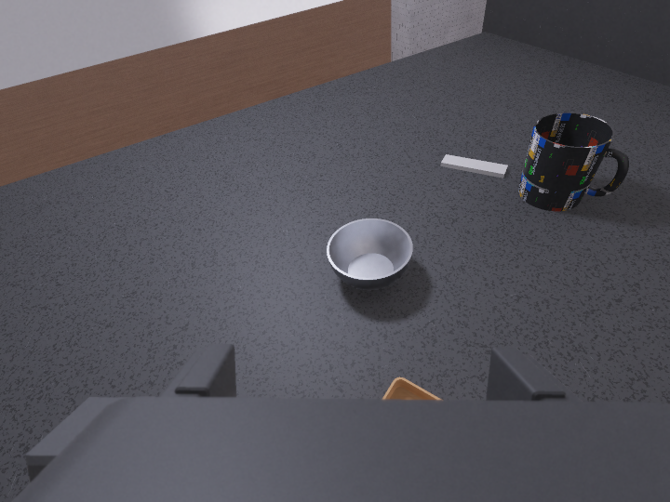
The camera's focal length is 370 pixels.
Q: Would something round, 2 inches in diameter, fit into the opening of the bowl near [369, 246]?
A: Yes.
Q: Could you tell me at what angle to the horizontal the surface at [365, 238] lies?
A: 61 degrees.
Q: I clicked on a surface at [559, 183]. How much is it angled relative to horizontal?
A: 88 degrees.
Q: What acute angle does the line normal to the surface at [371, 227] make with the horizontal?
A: 11 degrees.
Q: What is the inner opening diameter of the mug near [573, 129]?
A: 3 inches.
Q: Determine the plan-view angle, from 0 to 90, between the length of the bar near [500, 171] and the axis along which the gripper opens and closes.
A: 29 degrees.
